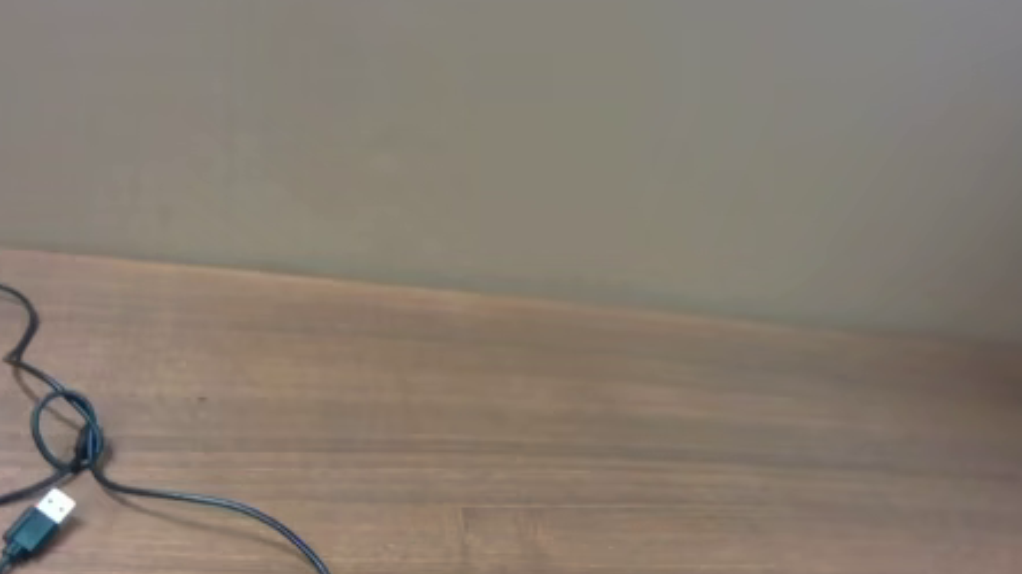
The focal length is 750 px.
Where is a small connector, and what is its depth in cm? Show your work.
Location: (28, 538)
Endpoints: (8, 556), (68, 496)
Size in pixels = √((68 − 8)² + (556 − 496)²) = 85 px
Real size ≈ 3.4 cm
Distance from the camera = focal length × real size / size in pixels = 750 × 3.4 / 85 = 30.0 cm
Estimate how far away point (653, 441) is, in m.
0.475
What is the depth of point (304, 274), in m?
0.619
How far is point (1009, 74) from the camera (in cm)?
61.1
